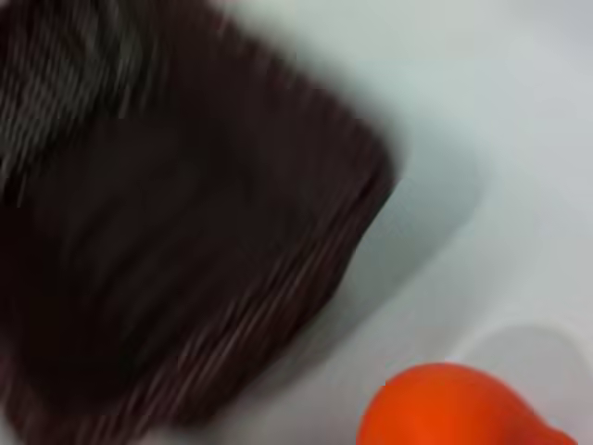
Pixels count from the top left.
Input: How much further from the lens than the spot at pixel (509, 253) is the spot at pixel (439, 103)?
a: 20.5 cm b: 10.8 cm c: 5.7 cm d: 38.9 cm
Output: c
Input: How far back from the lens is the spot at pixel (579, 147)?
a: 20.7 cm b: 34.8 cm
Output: b
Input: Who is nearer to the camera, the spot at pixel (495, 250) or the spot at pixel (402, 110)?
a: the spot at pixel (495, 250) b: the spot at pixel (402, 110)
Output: a
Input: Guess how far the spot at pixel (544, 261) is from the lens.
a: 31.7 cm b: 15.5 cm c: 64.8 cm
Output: a
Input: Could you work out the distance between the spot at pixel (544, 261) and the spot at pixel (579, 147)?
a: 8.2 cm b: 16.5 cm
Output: a
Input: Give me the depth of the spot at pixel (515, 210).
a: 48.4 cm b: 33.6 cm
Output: b
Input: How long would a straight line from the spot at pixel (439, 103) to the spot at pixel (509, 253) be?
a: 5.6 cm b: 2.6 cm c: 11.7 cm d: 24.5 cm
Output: c
